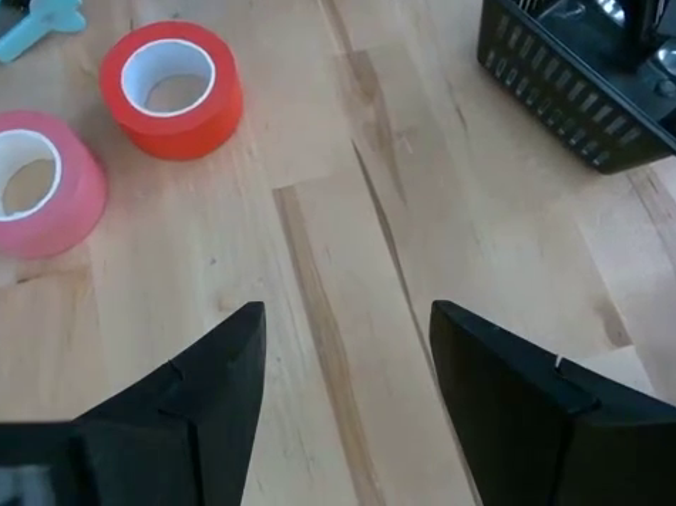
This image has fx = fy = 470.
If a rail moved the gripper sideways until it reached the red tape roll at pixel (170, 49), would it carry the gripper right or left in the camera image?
left
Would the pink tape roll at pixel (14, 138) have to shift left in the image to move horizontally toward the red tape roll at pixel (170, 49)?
no
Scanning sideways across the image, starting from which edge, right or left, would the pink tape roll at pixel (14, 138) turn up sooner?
left
